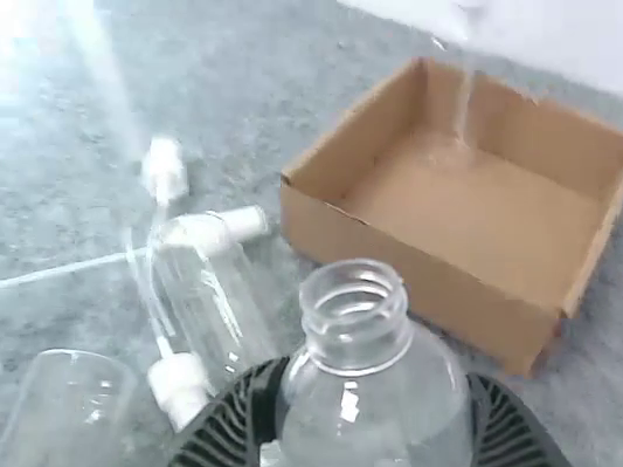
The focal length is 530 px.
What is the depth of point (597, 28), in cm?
44.1
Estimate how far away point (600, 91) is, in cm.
48.3
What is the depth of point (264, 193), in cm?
36.9
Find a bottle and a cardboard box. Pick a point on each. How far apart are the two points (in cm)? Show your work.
Bottle: at (375, 430), depth ~ 11.0 cm
Cardboard box: at (495, 234), depth ~ 36.8 cm
Difference in the image plane ~ 10.6 cm
Depth difference = 36.8 - 11.0 = 25.8 cm
Distance = sqrt(difference in the image plane**2 + depth difference**2) = sqrt(10.6**2 + 25.8**2) = 27.9 cm
